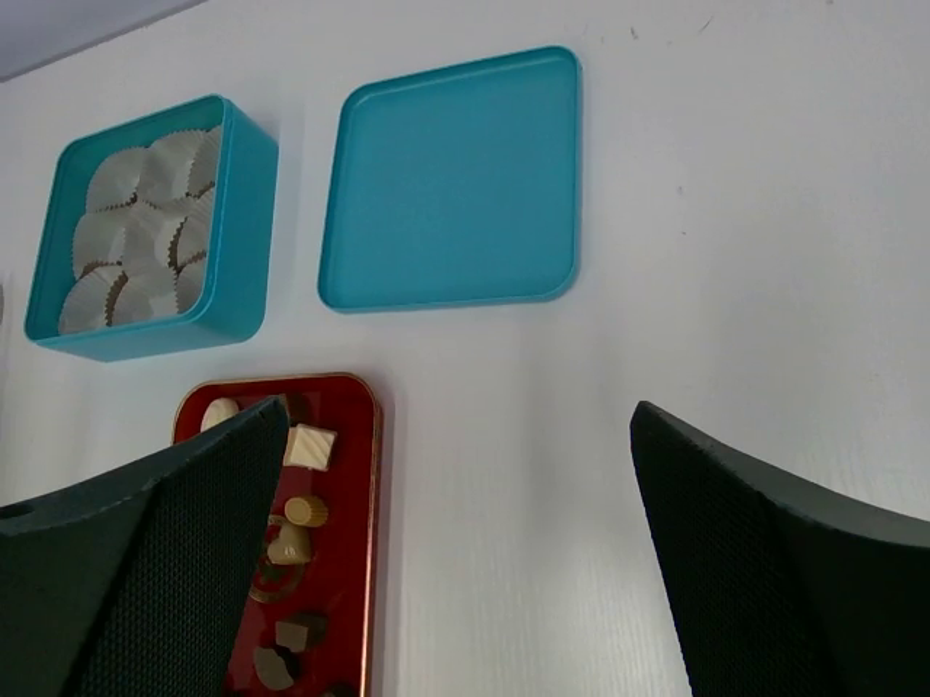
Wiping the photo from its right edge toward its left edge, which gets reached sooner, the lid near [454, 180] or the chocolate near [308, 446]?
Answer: the lid
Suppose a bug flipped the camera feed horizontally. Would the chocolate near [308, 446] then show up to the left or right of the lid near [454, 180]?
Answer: right
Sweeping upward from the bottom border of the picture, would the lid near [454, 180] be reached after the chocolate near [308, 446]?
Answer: yes
